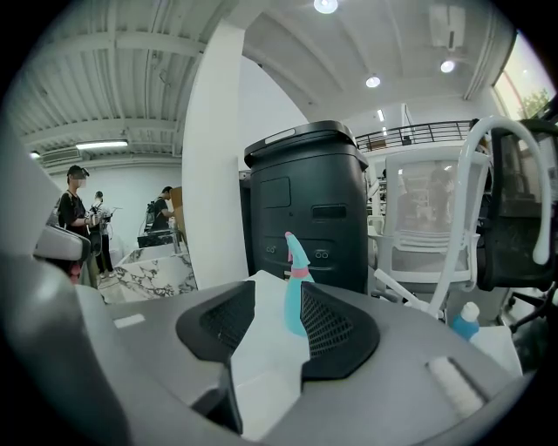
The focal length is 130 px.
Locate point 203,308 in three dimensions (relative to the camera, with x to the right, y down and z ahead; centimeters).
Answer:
(-3.5, 4.2, 4.8)

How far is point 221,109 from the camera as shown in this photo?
0.51 metres

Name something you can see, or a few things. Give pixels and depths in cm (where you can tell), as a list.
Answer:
- bottle [296, 282]: 21.8 cm
- white mesh chair [419, 226]

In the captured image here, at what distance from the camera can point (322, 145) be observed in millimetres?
444

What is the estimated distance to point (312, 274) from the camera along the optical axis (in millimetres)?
492

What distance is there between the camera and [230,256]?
0.59 m

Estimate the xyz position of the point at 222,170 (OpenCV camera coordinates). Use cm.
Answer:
(-25.9, -21.8, 54.9)

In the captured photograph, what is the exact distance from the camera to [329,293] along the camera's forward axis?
0.237 feet

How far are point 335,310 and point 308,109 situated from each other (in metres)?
6.54

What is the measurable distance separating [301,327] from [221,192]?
0.56 metres

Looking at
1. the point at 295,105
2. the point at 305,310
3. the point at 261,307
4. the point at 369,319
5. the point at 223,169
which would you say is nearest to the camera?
the point at 369,319

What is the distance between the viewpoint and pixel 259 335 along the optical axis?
7.93 inches

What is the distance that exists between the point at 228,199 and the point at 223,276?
0.36 m

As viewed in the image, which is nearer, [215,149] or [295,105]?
[215,149]

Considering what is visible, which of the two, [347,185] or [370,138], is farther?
[370,138]

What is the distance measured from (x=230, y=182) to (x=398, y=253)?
793 mm

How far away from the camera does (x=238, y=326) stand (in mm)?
73

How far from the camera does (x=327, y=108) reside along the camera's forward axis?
443.8 cm
